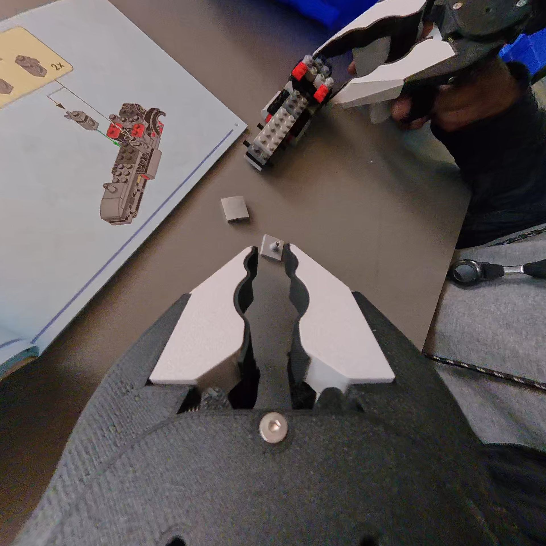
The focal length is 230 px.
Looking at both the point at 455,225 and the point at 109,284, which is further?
the point at 455,225

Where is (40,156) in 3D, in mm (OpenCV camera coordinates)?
(-122, -61, 120)

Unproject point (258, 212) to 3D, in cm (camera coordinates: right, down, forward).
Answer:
(-1.1, -4.7, 17.5)

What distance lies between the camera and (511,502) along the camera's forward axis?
0.17 m

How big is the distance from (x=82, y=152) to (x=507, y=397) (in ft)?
1.16

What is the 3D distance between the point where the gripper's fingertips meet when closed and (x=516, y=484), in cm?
24.5

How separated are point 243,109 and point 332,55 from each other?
0.399ft

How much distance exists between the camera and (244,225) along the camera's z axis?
16.8 centimetres

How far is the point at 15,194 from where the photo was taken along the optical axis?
112 mm

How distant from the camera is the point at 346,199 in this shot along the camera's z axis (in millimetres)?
223

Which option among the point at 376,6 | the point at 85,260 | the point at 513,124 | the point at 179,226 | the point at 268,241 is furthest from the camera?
the point at 513,124

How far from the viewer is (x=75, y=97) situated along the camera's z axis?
0.13 m

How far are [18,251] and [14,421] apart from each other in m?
0.07

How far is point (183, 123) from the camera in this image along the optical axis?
161 mm

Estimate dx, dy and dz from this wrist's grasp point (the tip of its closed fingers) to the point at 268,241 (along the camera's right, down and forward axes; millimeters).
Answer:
(-3, -8, 19)

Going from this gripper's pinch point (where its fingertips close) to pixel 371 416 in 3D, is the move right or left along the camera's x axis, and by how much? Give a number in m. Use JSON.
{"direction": "right", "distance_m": 0.024}

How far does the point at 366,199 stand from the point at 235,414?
238mm

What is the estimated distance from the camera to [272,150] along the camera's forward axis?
0.570ft

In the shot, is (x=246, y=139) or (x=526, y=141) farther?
(x=526, y=141)

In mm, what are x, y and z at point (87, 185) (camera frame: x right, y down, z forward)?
(-103, -48, 127)

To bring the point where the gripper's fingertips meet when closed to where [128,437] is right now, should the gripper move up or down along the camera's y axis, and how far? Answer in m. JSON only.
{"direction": "down", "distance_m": 0.053}

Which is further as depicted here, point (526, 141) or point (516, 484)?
point (526, 141)

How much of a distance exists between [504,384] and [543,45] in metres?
0.62

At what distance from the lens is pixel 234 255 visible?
159mm

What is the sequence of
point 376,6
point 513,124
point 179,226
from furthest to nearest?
point 513,124 > point 376,6 > point 179,226

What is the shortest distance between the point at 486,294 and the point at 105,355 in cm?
33.2

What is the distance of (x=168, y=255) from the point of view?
0.457 feet
